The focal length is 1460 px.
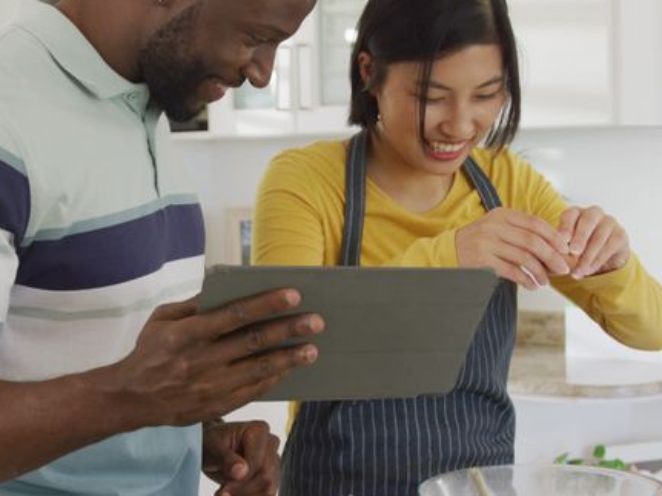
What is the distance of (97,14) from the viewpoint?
4.64 feet

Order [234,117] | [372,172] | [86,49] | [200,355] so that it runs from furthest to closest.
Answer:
[234,117] → [372,172] → [86,49] → [200,355]

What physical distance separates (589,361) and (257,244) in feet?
5.32

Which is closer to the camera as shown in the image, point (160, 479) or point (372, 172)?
point (160, 479)

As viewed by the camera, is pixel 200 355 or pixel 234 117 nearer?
pixel 200 355

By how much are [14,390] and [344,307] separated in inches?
10.9

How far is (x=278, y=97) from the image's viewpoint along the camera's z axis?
12.6 ft

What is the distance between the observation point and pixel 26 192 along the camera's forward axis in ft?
4.11

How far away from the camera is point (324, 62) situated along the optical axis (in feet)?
12.3

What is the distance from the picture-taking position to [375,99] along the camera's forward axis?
186cm

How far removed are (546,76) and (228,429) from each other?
1.77m

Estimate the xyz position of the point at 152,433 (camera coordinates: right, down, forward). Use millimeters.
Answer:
(-174, 181, 1419)

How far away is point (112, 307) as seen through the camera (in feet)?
4.41

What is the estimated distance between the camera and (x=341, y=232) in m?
1.84

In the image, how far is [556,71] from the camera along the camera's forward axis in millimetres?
3232

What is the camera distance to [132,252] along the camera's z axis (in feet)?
4.45

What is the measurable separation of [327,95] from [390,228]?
192cm

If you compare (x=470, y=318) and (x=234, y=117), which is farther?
(x=234, y=117)

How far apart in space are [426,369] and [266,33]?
1.17ft

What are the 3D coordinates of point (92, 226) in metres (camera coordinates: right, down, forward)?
(-0.22, -0.02, 1.32)

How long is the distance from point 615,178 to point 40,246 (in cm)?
238

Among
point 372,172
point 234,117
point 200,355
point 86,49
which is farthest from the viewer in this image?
point 234,117

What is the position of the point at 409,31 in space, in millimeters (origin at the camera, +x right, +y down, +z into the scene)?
(94, -262, 1782)
